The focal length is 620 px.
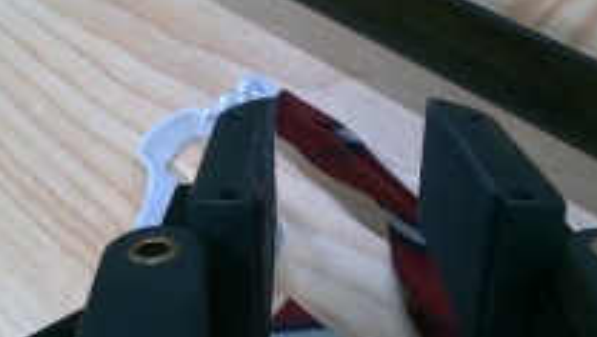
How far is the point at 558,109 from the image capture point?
0.141 meters

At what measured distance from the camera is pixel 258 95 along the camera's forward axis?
16.9 centimetres

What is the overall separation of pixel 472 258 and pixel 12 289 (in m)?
0.119

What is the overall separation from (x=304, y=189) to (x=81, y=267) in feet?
0.189

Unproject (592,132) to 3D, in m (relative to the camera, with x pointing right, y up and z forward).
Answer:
(0.066, 0.008, 0.139)

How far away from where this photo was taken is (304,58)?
0.173 m

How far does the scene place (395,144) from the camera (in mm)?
156

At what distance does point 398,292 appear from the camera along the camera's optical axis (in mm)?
139

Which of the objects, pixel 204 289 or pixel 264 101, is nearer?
pixel 204 289

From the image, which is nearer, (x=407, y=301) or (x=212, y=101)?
(x=407, y=301)

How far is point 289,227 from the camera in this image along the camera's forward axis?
0.150m

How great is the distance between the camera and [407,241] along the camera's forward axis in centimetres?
14.2

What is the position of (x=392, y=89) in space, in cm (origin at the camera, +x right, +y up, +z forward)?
(2.5, 2.1, 16.3)

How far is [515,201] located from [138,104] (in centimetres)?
12.6

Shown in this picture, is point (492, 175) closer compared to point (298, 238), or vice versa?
point (492, 175)

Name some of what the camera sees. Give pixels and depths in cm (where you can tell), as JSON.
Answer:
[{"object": "white plastic clip", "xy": [181, 155], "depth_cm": 16.4}, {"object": "dark red tie", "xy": [375, 181]}]

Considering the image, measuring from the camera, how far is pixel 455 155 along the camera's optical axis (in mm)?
88

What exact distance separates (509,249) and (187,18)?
0.455 feet
